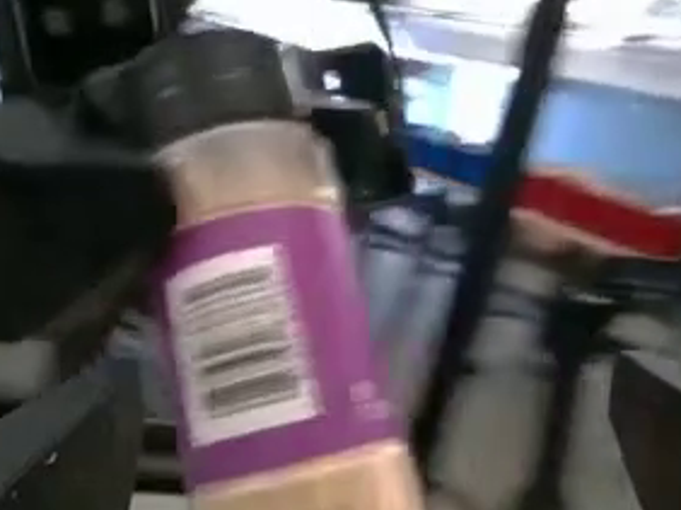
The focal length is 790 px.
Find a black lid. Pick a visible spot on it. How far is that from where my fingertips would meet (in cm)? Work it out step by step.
Where the fingertips would meet: pixel (371, 379), depth ≈ 11.0 cm
Black lid: pixel (204, 80), depth ≈ 16.4 cm
Forward = object depth - fingertip depth = 16.4 - 11.0 = 5.4 cm
Right of the fingertips ≈ -3.0 cm
Down from the fingertips ≈ -5.3 cm
Total distance = √(forward² + right² + down²) = √(5.4² + (-3.0)² + (-5.3)²) = 8.1 cm
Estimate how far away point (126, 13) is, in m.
0.25
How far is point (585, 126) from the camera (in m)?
4.16
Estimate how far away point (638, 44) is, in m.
4.26
